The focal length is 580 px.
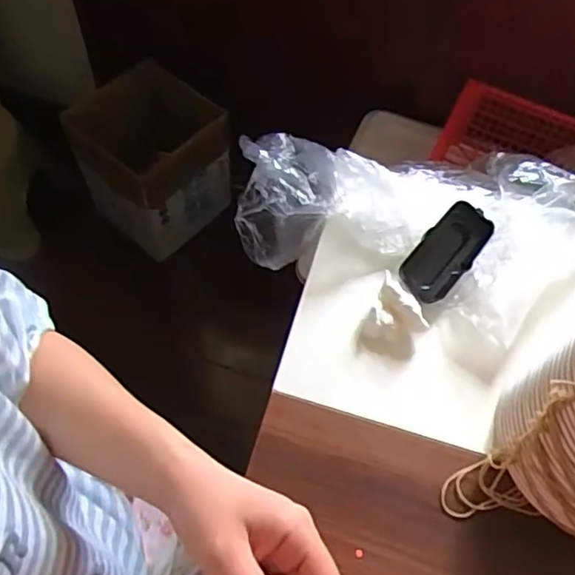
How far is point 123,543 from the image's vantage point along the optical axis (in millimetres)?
539

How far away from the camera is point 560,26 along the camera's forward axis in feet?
3.352

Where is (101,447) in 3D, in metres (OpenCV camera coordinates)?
(-0.121, 0.103, 0.376)

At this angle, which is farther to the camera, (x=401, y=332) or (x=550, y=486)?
(x=401, y=332)

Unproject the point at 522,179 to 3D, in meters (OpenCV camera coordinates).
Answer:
(0.261, -0.120, 0.651)

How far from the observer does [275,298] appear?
134.9 cm

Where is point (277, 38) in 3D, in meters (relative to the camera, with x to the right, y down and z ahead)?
(-0.023, -0.549, 1.288)

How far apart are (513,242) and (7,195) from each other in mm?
1099

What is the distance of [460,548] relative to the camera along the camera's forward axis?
0.476 m

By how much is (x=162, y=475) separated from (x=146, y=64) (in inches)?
41.01

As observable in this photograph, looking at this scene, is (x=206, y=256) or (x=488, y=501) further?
(x=206, y=256)

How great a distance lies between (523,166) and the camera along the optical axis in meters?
0.670

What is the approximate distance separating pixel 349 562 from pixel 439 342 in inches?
8.60

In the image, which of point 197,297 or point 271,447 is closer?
point 271,447

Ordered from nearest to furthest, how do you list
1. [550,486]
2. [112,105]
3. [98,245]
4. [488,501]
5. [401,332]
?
[550,486], [488,501], [401,332], [112,105], [98,245]

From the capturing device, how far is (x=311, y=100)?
1.470 metres

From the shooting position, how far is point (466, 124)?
1149mm

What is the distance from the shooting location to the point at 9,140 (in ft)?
4.051

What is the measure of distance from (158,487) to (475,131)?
1.031m

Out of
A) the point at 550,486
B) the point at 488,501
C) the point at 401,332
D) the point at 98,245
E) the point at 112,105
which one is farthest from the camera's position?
the point at 98,245

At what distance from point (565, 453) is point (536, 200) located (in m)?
0.272

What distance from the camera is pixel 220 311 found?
4.485ft

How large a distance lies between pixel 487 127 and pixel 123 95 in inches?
28.35
